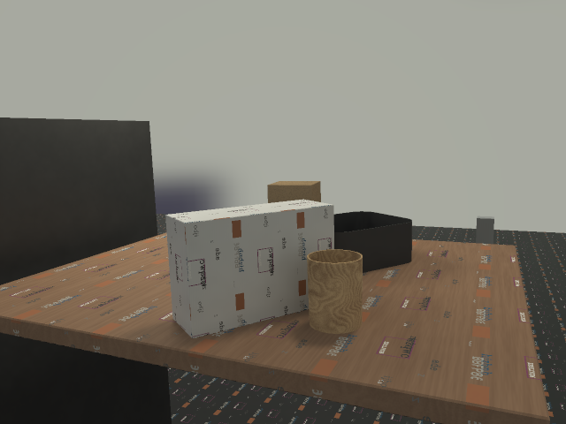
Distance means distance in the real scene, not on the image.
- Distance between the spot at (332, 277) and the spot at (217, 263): 16.0 cm
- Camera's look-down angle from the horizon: 9 degrees
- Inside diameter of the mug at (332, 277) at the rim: 7.4 cm
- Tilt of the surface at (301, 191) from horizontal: 90 degrees
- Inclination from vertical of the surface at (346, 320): 1 degree
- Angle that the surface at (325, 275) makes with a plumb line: 1 degree
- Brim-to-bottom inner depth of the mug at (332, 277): 9.9 cm
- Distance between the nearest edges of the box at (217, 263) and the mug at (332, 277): 0.7 cm
